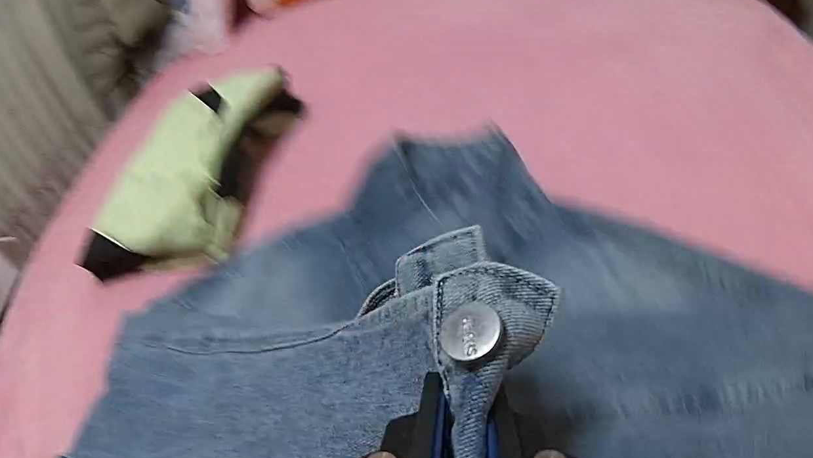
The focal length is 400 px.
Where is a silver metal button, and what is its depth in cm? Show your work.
Position in the image: (471, 334)
Opposite edges: (453, 312), (488, 356)
Span in the image = sqrt((488 - 453)^2 + (356 - 312)^2) = 56 px
Real span: about 1.5 cm
Distance from the camera = focal length * real span / span in the image = 400 * 1.5 / 56 = 10.7 cm
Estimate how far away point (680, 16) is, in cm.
46.4
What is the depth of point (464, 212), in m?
0.29
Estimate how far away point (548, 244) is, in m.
0.27
